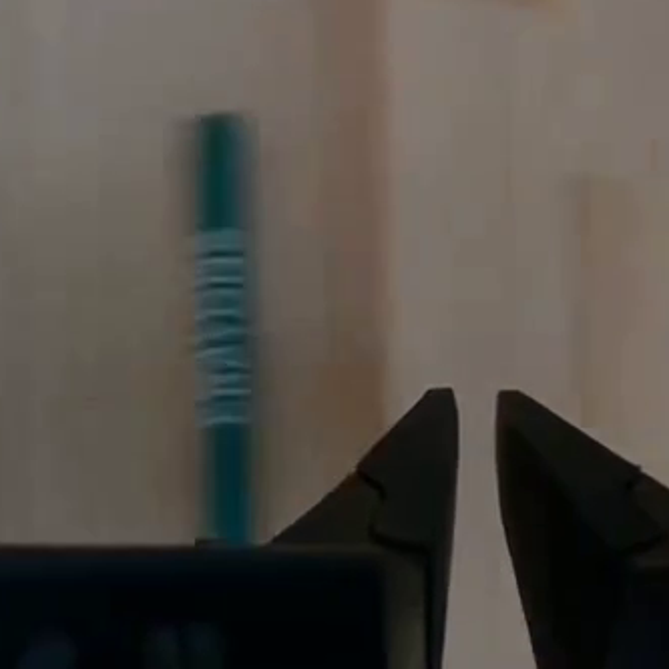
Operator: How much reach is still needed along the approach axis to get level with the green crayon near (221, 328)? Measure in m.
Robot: Still 0.013 m.
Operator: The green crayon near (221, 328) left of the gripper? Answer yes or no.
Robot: Yes.
